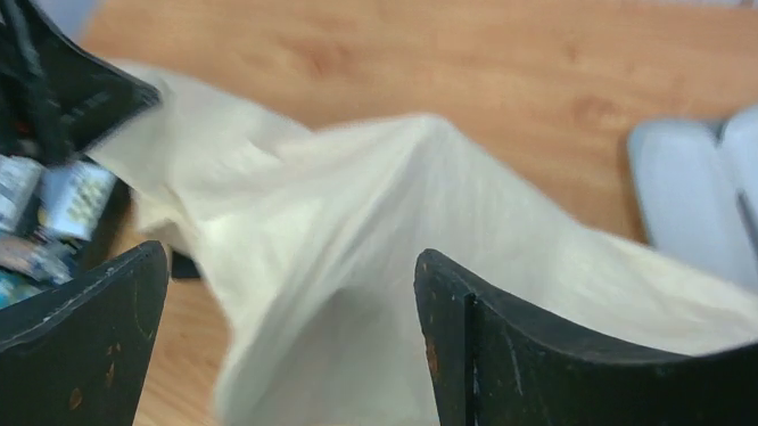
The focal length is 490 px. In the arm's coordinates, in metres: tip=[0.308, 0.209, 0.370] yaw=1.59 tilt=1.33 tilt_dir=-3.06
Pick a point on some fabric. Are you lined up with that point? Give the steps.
Fabric: pixel (304, 212)
Going straight down, the gripper lands at: (410, 370)
Error right in the image ≈ -0.015 m
Error up in the image ≈ 0.043 m
Image right, in the arm's axes = (cos(yaw), sin(yaw)) = (cos(1.59), sin(1.59)) = (-0.019, 1.000)
Image up, in the arm's axes = (-sin(yaw), cos(yaw)) = (-1.000, -0.019)
Move = error right × image right + error up × image up = -0.015 × (-0.019, 1.000) + 0.043 × (-1.000, -0.019) = (-0.043, -0.016) m
Goal = tip + move = (0.308, 0.209) + (-0.043, -0.016) = (0.265, 0.193) m
Length of the move = √((-0.043)² + (-0.016)²) = 0.046 m
Lined up (within 0.02 m)? 0.046 ≥ 0.02, so no
